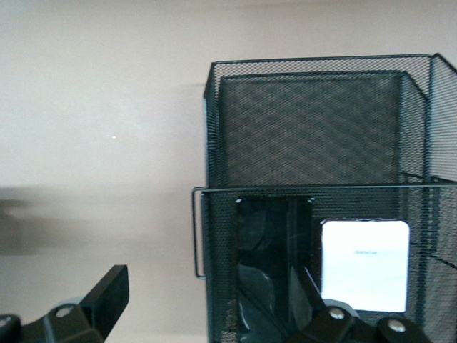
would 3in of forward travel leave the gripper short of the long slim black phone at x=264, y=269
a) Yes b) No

a

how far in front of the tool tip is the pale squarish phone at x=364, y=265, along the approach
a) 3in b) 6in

a

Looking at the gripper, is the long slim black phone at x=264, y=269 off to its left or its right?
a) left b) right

b

